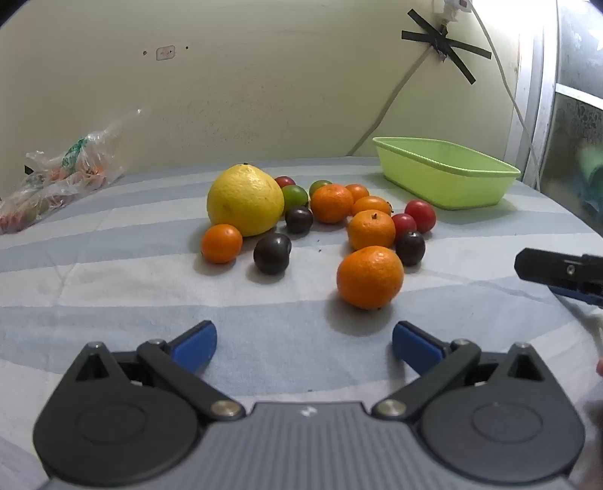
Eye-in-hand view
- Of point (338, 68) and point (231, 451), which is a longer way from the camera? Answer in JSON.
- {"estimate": "point (338, 68)"}
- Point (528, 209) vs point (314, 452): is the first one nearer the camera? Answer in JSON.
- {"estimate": false}
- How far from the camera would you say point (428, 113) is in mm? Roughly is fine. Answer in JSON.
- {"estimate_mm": 484}
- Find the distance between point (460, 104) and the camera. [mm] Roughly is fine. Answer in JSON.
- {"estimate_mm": 477}
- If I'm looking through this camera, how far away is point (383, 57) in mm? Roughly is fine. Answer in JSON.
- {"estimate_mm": 408}
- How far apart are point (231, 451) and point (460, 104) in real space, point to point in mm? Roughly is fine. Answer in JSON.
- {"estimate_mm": 668}
